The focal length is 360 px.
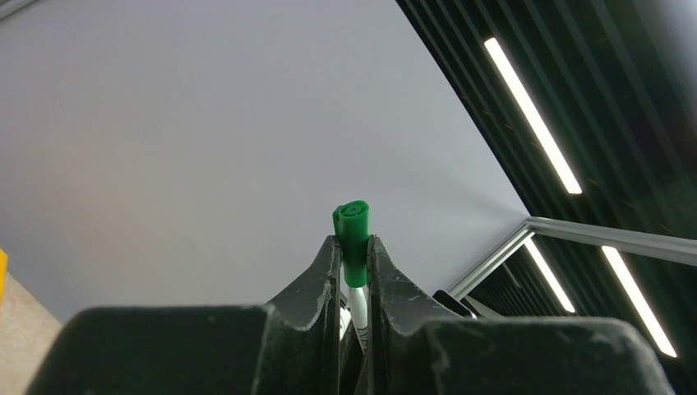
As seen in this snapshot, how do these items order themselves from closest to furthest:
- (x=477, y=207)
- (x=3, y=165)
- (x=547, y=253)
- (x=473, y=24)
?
(x=3, y=165) < (x=477, y=207) < (x=473, y=24) < (x=547, y=253)

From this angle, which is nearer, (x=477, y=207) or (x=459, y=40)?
(x=477, y=207)

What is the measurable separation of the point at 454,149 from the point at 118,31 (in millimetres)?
764

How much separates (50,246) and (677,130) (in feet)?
8.047

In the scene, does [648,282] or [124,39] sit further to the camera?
[648,282]

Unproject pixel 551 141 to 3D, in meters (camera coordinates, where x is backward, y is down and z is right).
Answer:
(-2.368, -0.373, 1.322)

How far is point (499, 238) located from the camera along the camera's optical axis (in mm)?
924

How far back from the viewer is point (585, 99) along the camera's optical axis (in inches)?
79.24

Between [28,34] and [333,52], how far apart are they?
0.579m

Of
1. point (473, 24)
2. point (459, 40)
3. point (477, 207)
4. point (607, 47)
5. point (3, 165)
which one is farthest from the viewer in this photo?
point (459, 40)

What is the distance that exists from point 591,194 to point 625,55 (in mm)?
1038

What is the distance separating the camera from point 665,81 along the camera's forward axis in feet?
5.404

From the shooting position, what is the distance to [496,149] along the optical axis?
3.004 metres

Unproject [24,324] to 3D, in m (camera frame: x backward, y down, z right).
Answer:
(-0.564, 0.204, -0.530)

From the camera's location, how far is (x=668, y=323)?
2569 millimetres

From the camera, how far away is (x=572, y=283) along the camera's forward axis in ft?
11.091

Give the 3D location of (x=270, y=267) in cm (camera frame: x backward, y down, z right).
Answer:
(-79.1, 15.5, -18.6)

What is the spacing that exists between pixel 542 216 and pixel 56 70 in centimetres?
322.9

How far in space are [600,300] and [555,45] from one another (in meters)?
2.400

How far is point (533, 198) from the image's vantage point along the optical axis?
298.7 centimetres

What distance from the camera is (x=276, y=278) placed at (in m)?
0.795

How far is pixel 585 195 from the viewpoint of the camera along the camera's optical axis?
2457 millimetres

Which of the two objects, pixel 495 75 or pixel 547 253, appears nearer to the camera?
pixel 495 75
